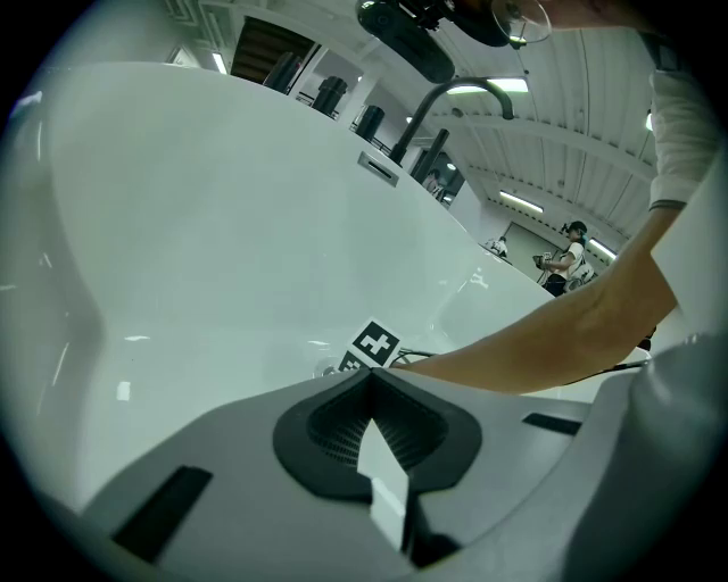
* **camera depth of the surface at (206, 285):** 25.9 cm
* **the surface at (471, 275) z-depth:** 73.7 cm
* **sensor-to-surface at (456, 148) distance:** 311.8 cm
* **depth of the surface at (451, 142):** 297.7 cm
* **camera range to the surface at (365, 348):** 23.5 cm
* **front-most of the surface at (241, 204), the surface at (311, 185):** The surface at (241, 204)
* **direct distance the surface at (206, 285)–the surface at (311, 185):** 27.5 cm
